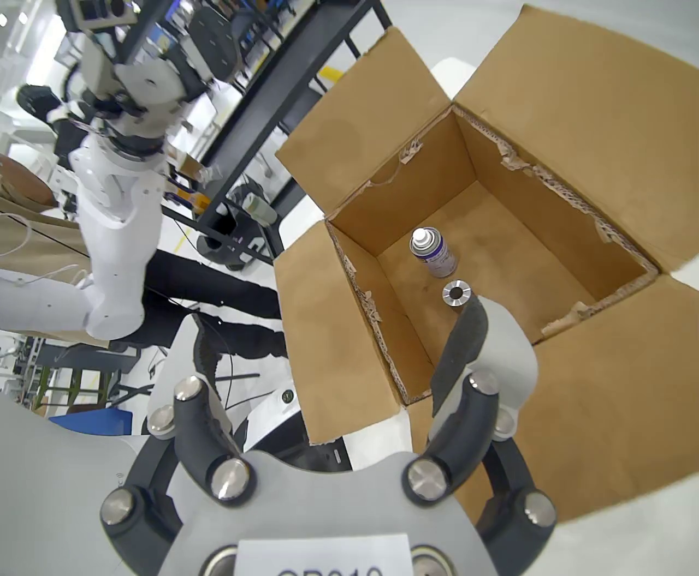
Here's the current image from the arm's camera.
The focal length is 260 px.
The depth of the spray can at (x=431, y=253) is 36 centimetres.
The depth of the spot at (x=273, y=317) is 125 centimetres.
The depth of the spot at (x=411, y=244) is 38 centimetres.
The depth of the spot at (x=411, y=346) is 37 centimetres.
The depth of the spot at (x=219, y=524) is 5 centimetres.
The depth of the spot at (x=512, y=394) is 8 centimetres.
